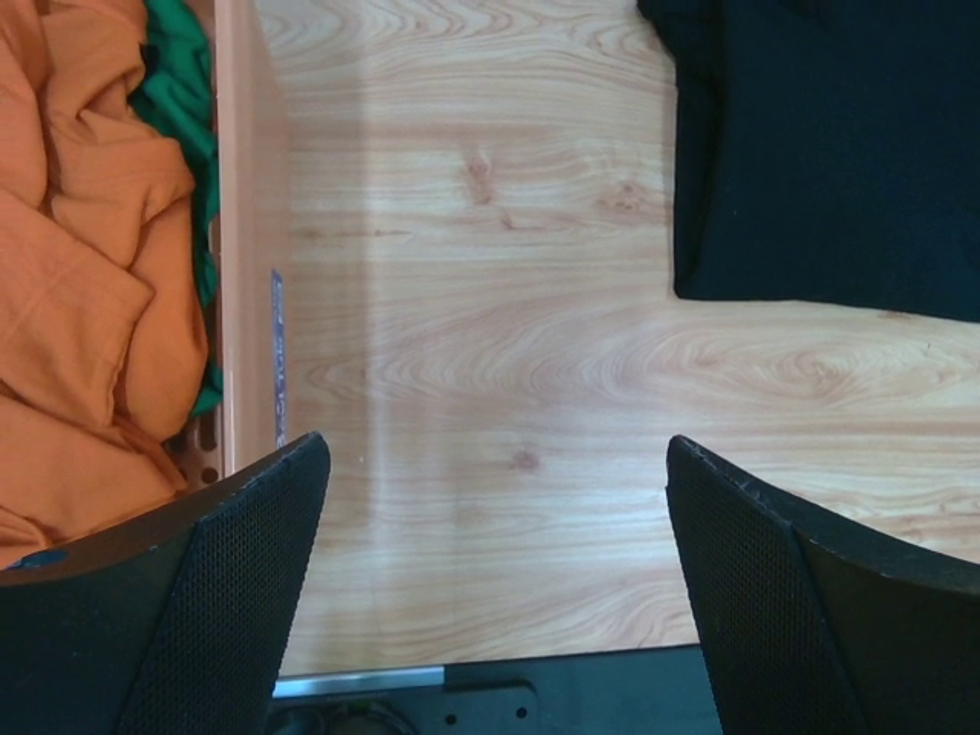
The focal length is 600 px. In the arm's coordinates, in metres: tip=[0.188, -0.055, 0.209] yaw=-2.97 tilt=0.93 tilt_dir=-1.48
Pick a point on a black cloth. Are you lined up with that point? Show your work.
Black cloth: at (829, 114)
Going straight down, the gripper lands at: (462, 430)
Error right in the image: about 0.214 m
Error up in the image: about 0.189 m
Image right, in the arm's axes = (cos(yaw), sin(yaw)) = (cos(-2.97), sin(-2.97)) = (-0.985, -0.171)
Image up, in the arm's axes = (-sin(yaw), cos(yaw)) = (0.171, -0.985)
Move = error right * image right + error up * image up = 0.214 * (-0.985, -0.171) + 0.189 * (0.171, -0.985) = (-0.178, -0.223) m
Target = tip + move = (0.188, -0.055) + (-0.178, -0.223) = (0.010, -0.278) m
Distance to move = sqrt((-0.178)^2 + (-0.223)^2) = 0.285 m
Lined up (within 0.02 m)? 0.285 >= 0.02, so no
